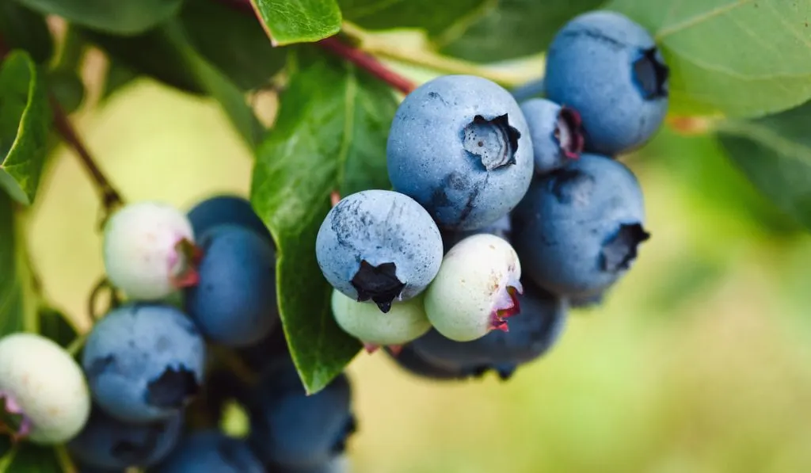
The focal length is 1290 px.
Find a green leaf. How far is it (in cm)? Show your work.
Location: (302, 190)
Edge pixels: (304, 384), (331, 61)
Apparent size = √((331 − 304)² + (384 − 61)²) = 324 px
Physical size ≈ 3.8 cm
Depth = focal length × physical size ÷ apparent size = 1290 × 3.8 ÷ 324 = 15.1 cm
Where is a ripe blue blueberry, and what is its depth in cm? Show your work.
Location: (461, 150)
Edge pixels: (430, 82), (492, 222)
Apparent size = √((492 − 430)² + (222 − 82)²) = 153 px
Physical size ≈ 1.5 cm
Depth = focal length × physical size ÷ apparent size = 1290 × 1.5 ÷ 153 = 12.6 cm
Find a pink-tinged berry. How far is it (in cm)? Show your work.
Location: (474, 289)
Edge pixels: (446, 337), (504, 240)
Apparent size = √((504 − 446)² + (337 − 240)²) = 113 px
Physical size ≈ 1.1 cm
Depth = focal length × physical size ÷ apparent size = 1290 × 1.1 ÷ 113 = 12.6 cm
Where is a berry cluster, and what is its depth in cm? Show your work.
Location: (500, 208)
Edge pixels: (367, 348), (652, 40)
Apparent size = √((652 − 367)² + (348 − 40)²) = 420 px
Physical size ≈ 4.4 cm
Depth = focal length × physical size ÷ apparent size = 1290 × 4.4 ÷ 420 = 13.5 cm
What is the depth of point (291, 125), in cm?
15.3
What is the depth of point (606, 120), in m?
0.144
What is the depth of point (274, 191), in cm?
14.6
